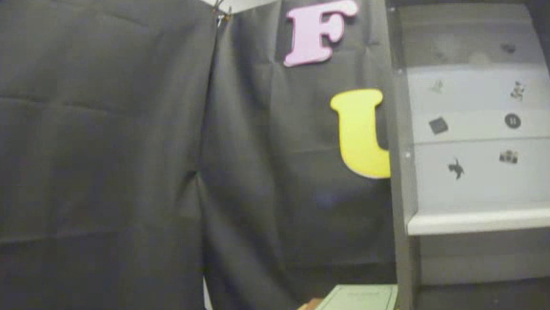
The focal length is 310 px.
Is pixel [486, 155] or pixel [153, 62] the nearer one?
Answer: pixel [486, 155]
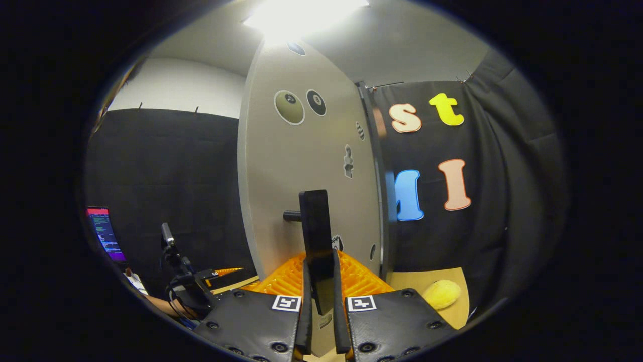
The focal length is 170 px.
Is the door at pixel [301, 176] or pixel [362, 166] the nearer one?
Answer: the door at pixel [301, 176]
